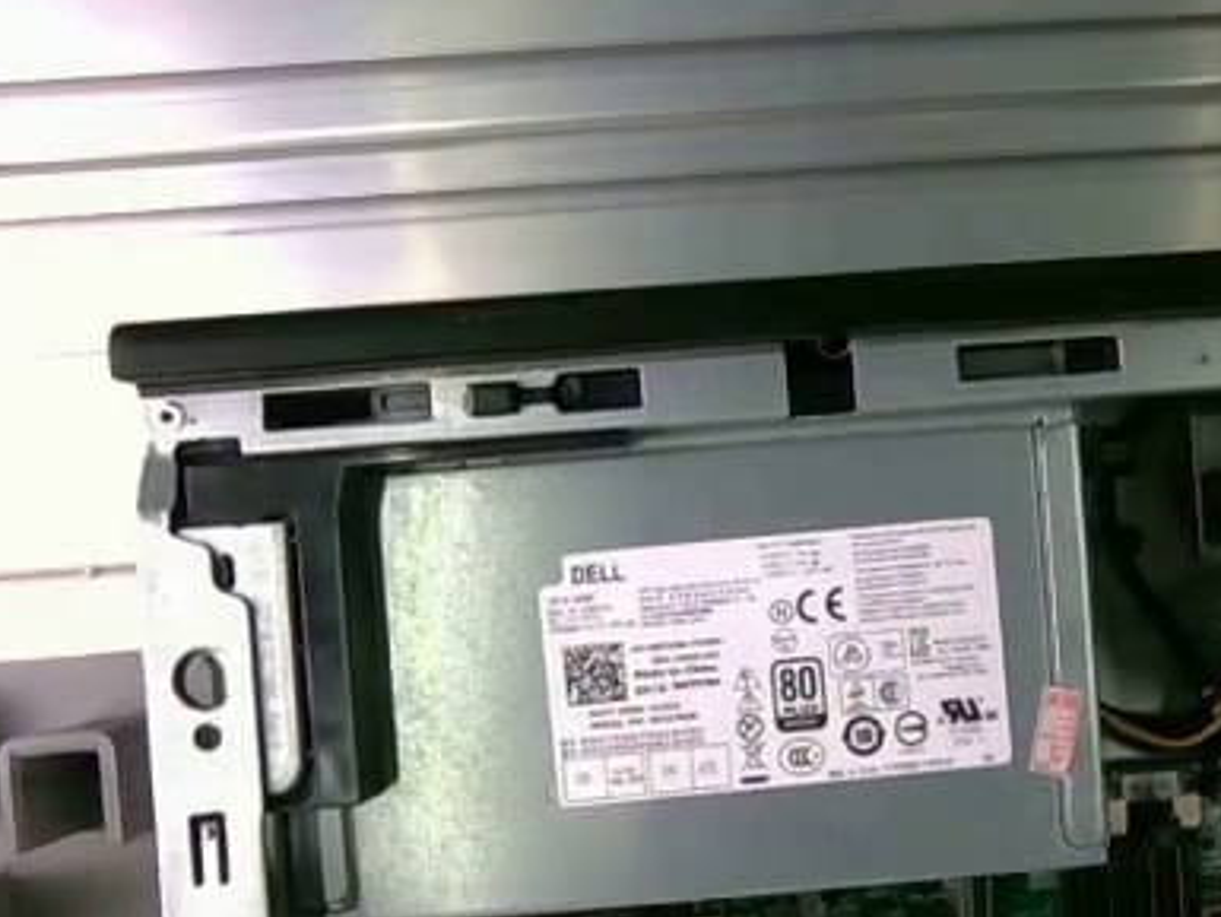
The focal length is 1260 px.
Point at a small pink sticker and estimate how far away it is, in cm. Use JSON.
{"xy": [1054, 750], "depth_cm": 21.7}
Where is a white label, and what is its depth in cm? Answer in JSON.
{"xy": [813, 655], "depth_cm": 21.5}
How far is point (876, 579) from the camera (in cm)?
21.5
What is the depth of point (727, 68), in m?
0.368
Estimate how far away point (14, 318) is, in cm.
36.4
